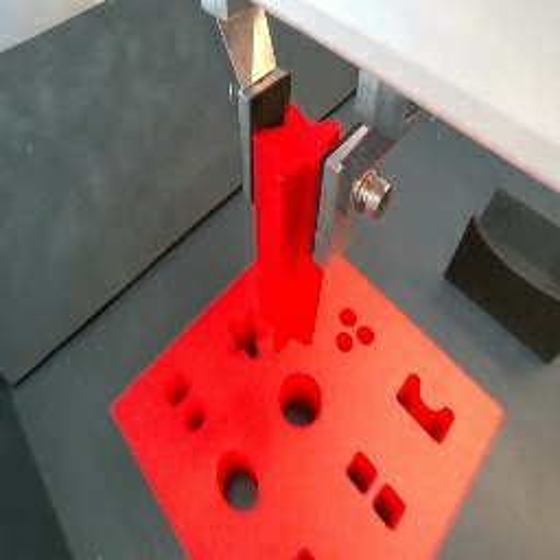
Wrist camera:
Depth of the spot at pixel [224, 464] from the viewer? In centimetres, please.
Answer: 27.6
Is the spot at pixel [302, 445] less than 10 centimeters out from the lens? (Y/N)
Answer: N
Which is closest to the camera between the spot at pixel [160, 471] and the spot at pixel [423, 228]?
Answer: spot at pixel [160, 471]
